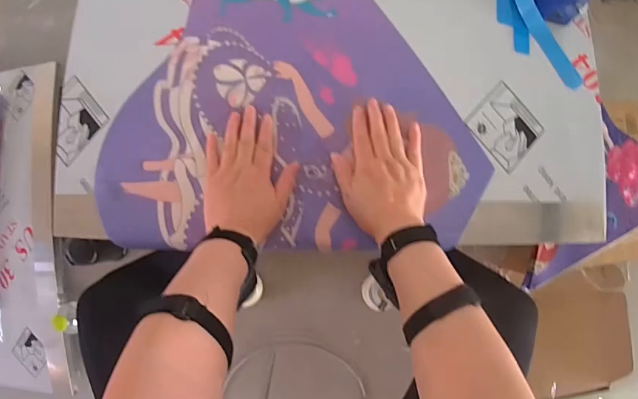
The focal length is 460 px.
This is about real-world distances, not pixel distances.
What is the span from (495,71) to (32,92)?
95.7cm

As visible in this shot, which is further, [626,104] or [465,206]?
[626,104]

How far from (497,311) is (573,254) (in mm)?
481

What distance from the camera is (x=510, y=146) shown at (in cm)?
57.4

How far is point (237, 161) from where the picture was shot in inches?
21.18

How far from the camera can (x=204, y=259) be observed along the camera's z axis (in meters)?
0.437

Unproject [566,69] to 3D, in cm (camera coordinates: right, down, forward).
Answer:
(36.5, -19.1, 58.0)

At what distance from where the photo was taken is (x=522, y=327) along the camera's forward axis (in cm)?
51.1

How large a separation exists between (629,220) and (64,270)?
53.03 inches

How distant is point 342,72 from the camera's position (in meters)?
0.567

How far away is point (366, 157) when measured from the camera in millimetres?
542

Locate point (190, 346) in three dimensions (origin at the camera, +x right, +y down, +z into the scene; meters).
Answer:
(-0.099, 0.113, 0.327)

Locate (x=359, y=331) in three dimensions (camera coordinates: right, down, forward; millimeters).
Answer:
(90, 293, 978)

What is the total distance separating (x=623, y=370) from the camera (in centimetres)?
92.2

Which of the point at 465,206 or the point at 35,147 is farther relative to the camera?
the point at 35,147

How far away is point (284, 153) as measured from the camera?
564mm

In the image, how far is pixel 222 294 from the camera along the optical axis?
408mm

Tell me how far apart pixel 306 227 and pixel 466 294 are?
22.3cm

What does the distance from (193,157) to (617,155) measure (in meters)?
0.923

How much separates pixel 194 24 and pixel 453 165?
394mm
